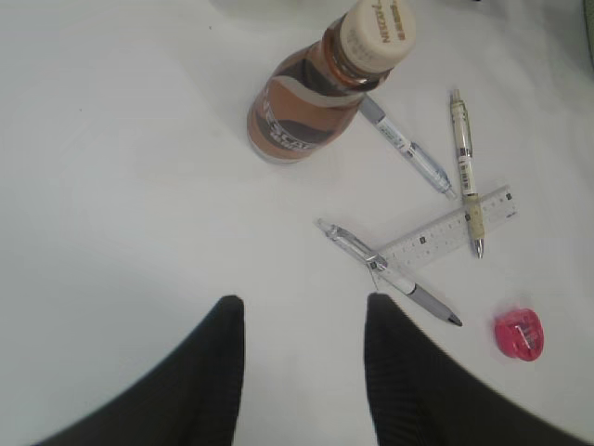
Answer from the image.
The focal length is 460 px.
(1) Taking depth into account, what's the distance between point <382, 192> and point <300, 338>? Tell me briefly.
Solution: Taking depth into account, point <382, 192> and point <300, 338> are 135 millimeters apart.
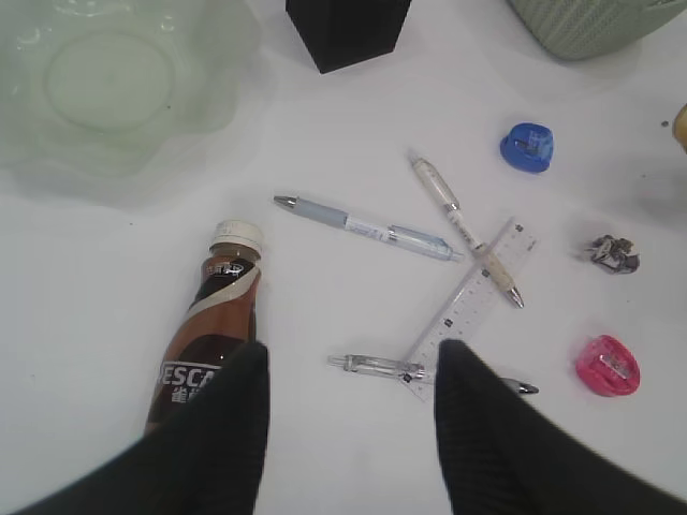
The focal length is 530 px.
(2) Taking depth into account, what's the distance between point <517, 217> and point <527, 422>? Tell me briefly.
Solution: Taking depth into account, point <517, 217> and point <527, 422> are 366 millimeters apart.
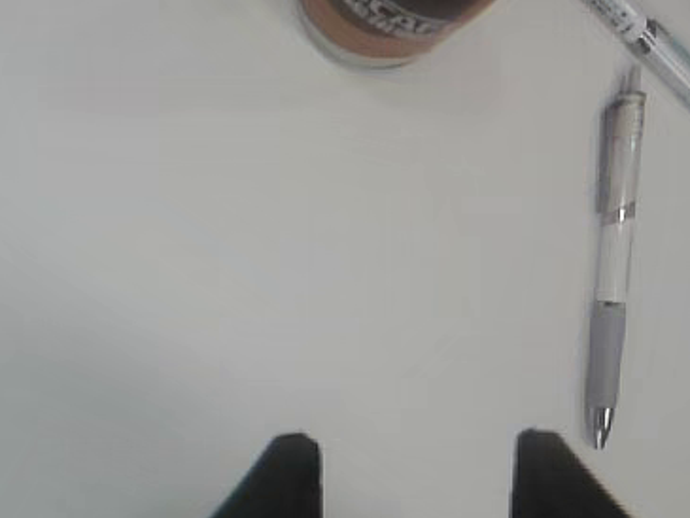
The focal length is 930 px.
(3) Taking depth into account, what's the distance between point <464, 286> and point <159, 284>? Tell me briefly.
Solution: Taking depth into account, point <464, 286> and point <159, 284> are 110 millimeters apart.
